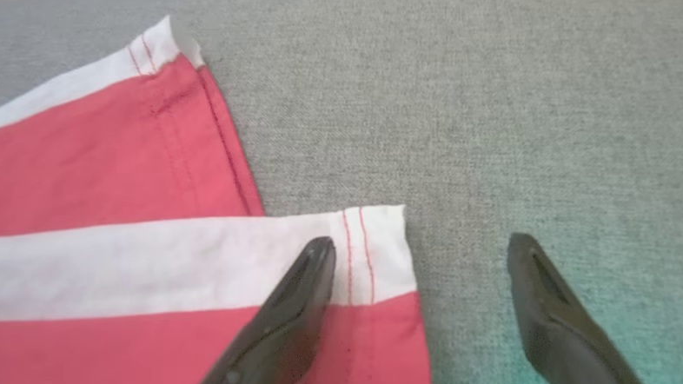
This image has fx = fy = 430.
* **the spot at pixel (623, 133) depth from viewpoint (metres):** 0.12
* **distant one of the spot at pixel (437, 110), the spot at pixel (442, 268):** spot at pixel (437, 110)
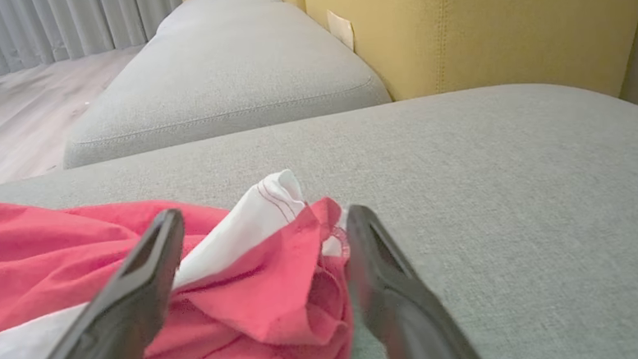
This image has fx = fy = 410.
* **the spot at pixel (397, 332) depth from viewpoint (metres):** 0.08
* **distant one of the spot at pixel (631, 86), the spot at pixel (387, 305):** spot at pixel (631, 86)
